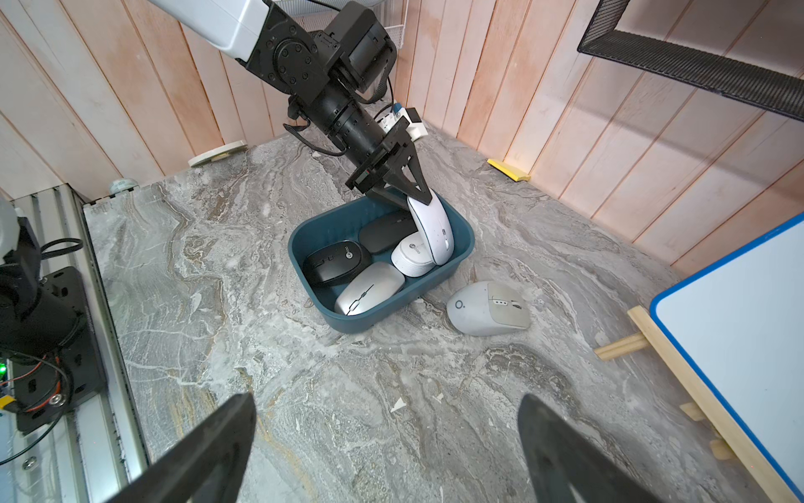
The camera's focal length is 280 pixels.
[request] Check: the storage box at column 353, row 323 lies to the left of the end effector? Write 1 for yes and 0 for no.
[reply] 1
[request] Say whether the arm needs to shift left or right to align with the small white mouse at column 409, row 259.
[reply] right
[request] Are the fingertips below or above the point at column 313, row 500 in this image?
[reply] above
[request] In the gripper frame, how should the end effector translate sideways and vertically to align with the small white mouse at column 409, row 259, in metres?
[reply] right 0.030 metres, down 0.111 metres
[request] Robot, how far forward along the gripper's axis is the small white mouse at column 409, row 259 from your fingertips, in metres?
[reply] 0.302 metres
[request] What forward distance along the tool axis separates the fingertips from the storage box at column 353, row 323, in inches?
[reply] 7.6 inches
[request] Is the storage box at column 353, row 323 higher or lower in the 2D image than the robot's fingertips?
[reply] higher
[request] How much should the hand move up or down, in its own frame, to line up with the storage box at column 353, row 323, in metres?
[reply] down 0.132 metres
